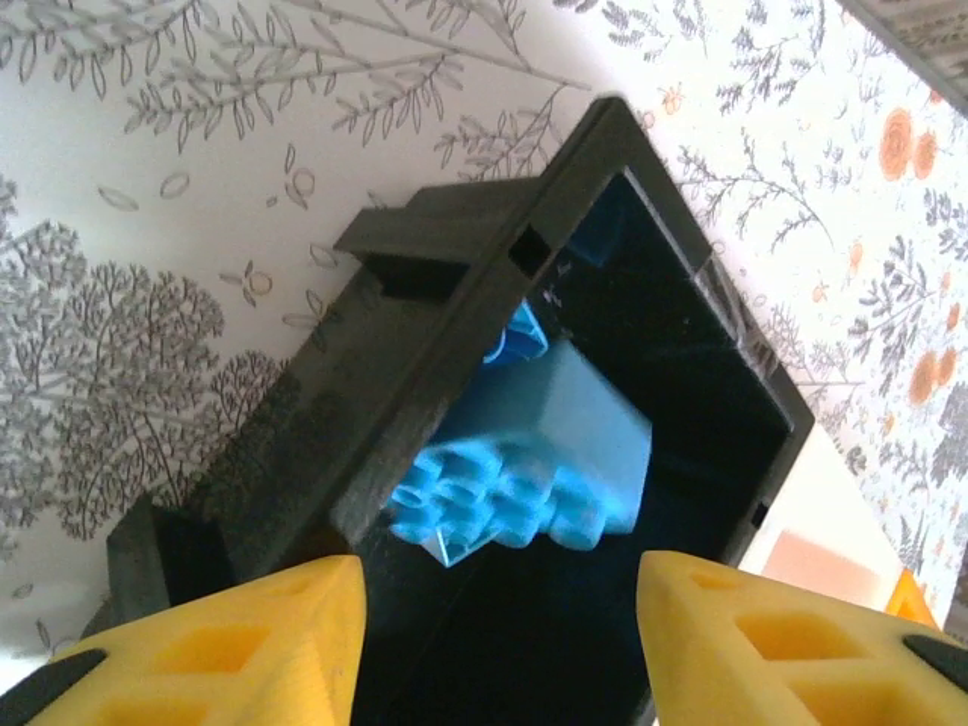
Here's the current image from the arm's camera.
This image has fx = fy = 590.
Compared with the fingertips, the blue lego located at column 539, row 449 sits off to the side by nine millimetres right.
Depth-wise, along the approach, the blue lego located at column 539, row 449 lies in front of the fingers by thirty-eight millimetres.
